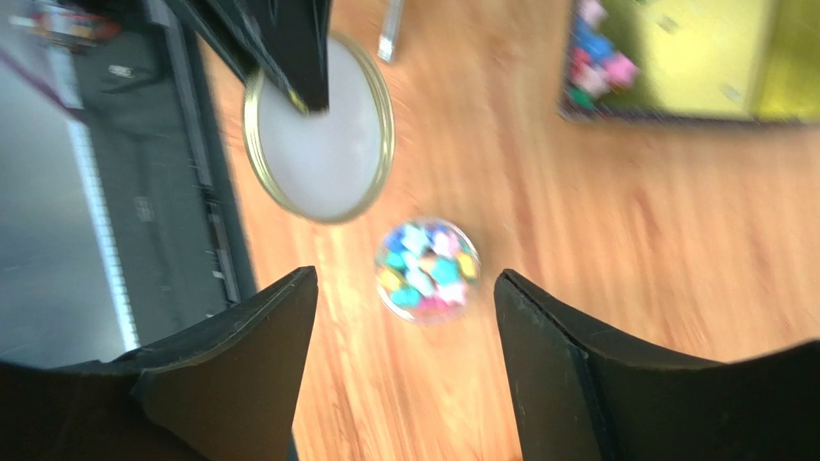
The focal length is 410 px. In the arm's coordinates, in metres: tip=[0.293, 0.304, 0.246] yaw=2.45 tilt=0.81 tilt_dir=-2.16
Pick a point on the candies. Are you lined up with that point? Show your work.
Candies: at (426, 269)
Spot straight below the gripper: (430, 233)
Gap right in the picture ≈ -0.003 m
Gap up in the picture ≈ -0.029 m
Picture right, in the arm's axes = (cos(yaw), sin(yaw)) = (cos(2.45), sin(2.45)) = (-0.770, 0.638)
Picture up, in the arm's axes = (-sin(yaw), cos(yaw)) = (-0.638, -0.770)
Move = gap right · picture right + gap up · picture up = -0.003 · (-0.770, 0.638) + (-0.029) · (-0.638, -0.770) = (0.021, 0.020) m
Target = tip + move = (0.293, 0.304) + (0.021, 0.020) = (0.314, 0.324) m
Distance to move = √(0.021² + 0.020²) = 0.029 m
Lined up (within 0.02 m)? 0.029 ≥ 0.02, so no
